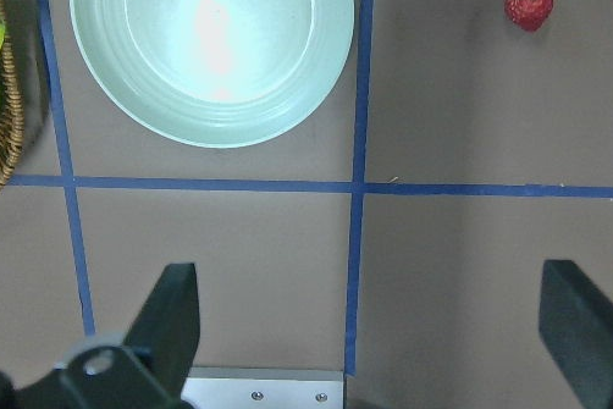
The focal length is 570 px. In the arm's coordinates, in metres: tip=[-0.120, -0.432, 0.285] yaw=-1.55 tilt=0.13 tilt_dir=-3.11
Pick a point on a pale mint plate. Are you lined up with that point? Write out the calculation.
Pale mint plate: pixel (213, 14)
Where the gripper would land: (349, 59)
Gap right in the picture ≈ -0.099 m
Gap up in the picture ≈ 0.036 m
Picture right, in the arm's axes = (cos(yaw), sin(yaw)) = (cos(-1.55), sin(-1.55)) = (0.021, -1.000)
Picture up, in the arm's axes = (-sin(yaw), cos(yaw)) = (1.000, 0.021)
Move = gap right × picture right + gap up × picture up = -0.099 × (0.021, -1.000) + 0.036 × (1.000, 0.021) = (0.034, 0.100) m
Target = tip + move = (-0.120, -0.432) + (0.034, 0.100) = (-0.086, -0.332) m
Length of the move = √(0.034² + 0.100²) = 0.106 m
Lined up (within 0.02 m)? 0.106 ≥ 0.02, so no
